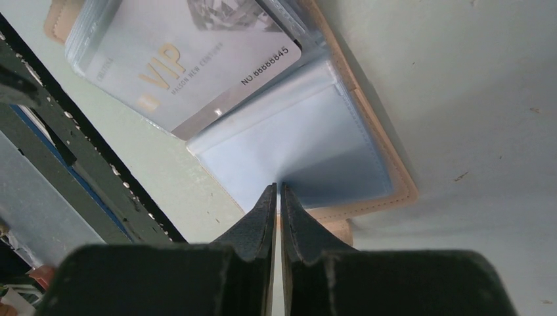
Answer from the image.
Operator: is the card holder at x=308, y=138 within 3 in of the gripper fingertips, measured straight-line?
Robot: yes
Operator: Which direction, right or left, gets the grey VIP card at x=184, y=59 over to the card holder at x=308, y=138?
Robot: right
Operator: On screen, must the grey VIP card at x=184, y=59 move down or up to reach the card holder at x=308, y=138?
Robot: down
